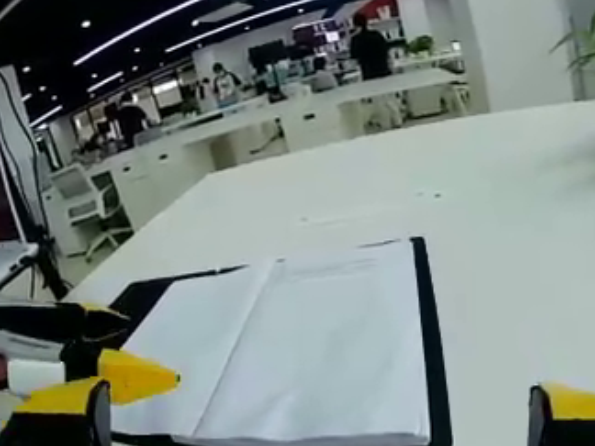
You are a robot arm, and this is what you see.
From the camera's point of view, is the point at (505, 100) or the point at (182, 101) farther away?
the point at (182, 101)
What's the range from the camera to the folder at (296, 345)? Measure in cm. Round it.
35 cm
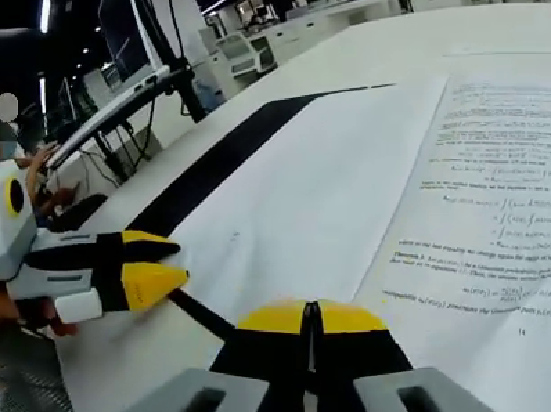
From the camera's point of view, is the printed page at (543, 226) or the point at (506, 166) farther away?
the point at (506, 166)
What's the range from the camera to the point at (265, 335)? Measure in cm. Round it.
8 cm
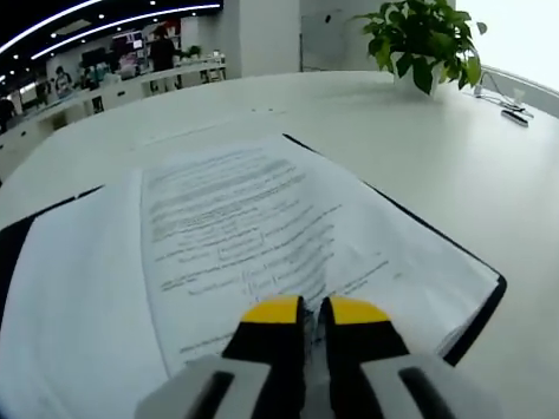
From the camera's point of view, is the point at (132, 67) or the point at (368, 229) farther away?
the point at (132, 67)
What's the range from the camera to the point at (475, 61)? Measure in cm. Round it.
44 cm
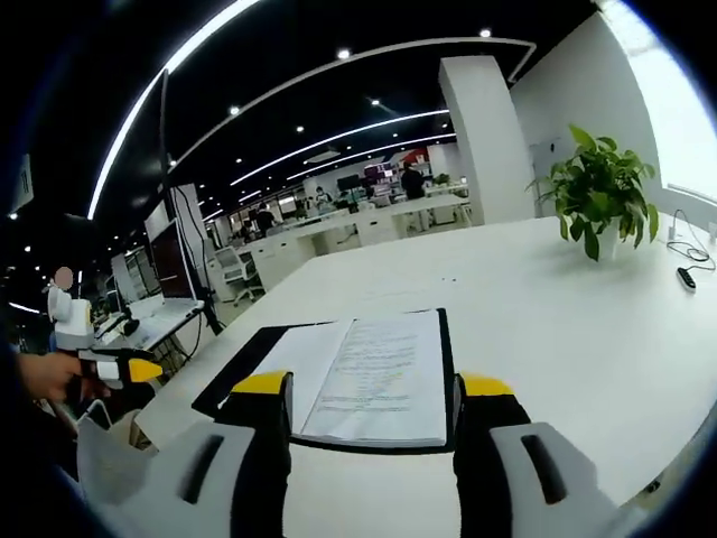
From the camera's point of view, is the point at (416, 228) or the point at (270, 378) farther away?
the point at (416, 228)
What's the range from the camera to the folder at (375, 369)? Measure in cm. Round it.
35 cm
